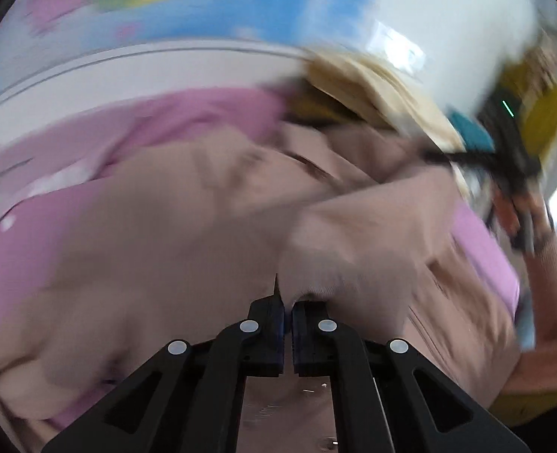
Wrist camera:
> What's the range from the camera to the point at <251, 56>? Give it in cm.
29.6 cm.
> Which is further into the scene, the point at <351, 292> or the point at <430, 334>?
The point at <430, 334>.
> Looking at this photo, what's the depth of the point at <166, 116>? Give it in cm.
29.1 cm.
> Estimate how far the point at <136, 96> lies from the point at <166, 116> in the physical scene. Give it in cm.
6.2 cm.
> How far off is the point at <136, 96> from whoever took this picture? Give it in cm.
26.0 cm.
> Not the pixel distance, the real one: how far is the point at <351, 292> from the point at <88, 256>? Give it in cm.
21.3 cm.
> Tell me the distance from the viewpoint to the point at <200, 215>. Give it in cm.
20.0 cm.
